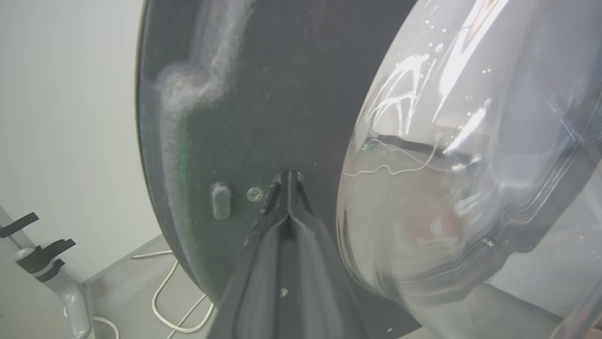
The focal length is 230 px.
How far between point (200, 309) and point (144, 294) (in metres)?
0.231

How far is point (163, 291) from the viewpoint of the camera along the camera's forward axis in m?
0.706

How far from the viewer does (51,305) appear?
1.954ft

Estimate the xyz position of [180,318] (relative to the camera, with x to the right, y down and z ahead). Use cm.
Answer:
(-32.2, 42.8, 61.2)

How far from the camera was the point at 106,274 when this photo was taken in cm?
78.9

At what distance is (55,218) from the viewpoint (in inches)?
22.31

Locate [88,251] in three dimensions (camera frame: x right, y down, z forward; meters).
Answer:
(-0.623, 0.263, 0.655)

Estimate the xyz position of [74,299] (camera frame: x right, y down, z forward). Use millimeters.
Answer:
(-618, 377, 595)

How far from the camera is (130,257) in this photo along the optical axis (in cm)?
77.3

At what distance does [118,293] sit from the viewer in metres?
0.716

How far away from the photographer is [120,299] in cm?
69.4

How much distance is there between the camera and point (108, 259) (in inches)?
28.06

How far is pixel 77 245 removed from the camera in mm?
629
